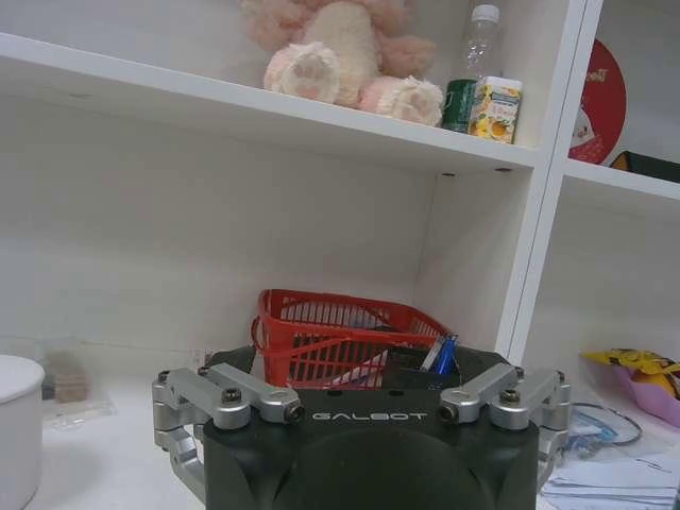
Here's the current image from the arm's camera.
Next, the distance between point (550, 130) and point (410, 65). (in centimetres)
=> Close to 19.4 cm.
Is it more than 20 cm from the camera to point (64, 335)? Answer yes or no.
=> Yes
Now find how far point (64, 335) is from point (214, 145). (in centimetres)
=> Best guess: 34.6 cm.
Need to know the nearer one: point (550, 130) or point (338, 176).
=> Point (550, 130).
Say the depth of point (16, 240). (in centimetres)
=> The depth is 56.0 cm.
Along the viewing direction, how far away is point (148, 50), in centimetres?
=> Approximately 55.8 cm.
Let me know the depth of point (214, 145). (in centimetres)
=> It's about 58.9 cm away.
